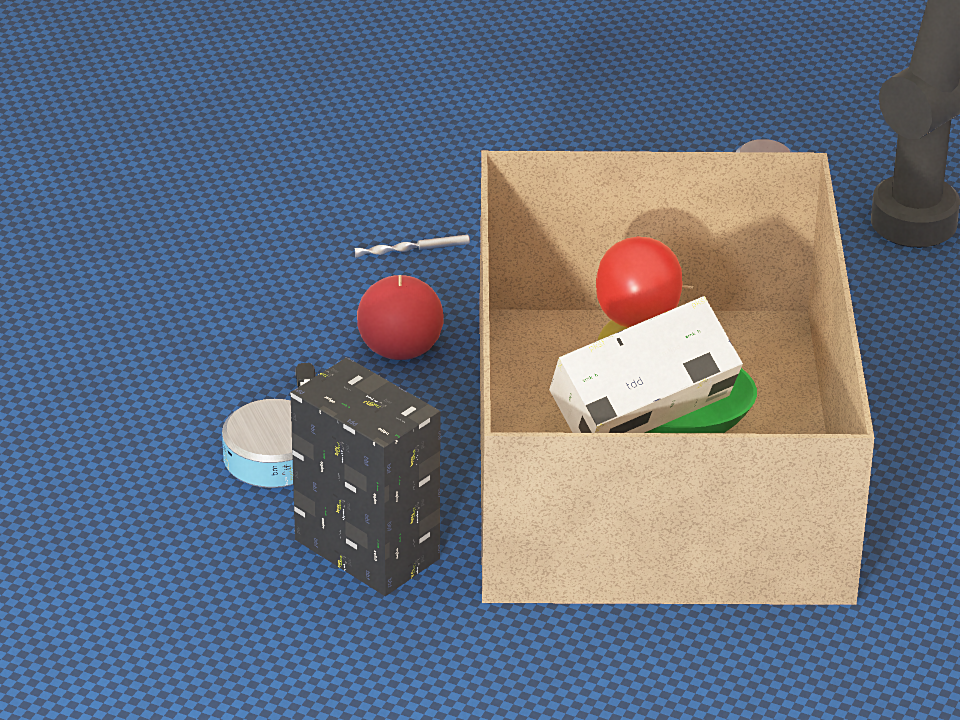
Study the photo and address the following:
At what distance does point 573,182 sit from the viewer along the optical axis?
2796 mm

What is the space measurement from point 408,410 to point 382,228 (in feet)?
1.640

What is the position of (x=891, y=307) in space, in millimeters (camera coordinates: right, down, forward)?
(372, -47, 2892)

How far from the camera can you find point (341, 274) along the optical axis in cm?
292.4

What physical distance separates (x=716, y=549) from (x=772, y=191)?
40.8 centimetres

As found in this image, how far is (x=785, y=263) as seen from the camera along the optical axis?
9.347ft

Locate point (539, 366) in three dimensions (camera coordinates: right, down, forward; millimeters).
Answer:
(52, 6, 2810)

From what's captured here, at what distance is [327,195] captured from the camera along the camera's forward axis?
9.929 ft

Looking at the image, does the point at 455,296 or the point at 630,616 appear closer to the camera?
the point at 630,616

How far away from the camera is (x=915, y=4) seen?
10.895 feet

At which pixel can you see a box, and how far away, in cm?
(366, 475), 250.9 cm

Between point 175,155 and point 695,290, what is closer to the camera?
point 695,290

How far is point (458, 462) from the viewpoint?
2706 mm

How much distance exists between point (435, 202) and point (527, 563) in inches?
22.72

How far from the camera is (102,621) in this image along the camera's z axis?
8.335 feet

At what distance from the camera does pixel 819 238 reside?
9.165 ft

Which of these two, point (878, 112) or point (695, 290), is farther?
point (878, 112)

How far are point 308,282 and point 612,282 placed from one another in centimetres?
34.6
